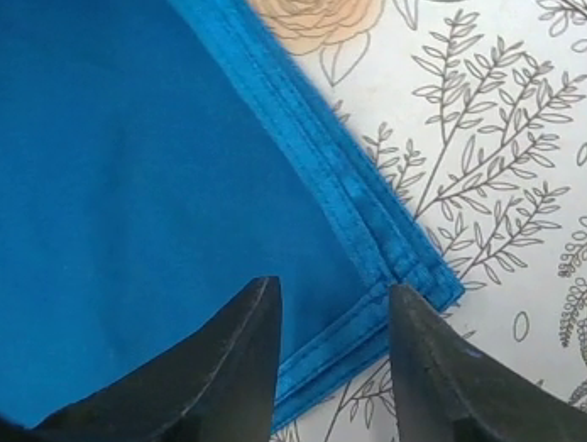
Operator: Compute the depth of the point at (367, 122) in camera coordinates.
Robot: 17.1 centimetres
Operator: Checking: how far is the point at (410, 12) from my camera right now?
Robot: 16.5 centimetres
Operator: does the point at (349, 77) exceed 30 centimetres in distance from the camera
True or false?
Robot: False
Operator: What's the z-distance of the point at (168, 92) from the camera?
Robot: 17.6 centimetres
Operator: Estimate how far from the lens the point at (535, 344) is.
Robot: 17.1 centimetres
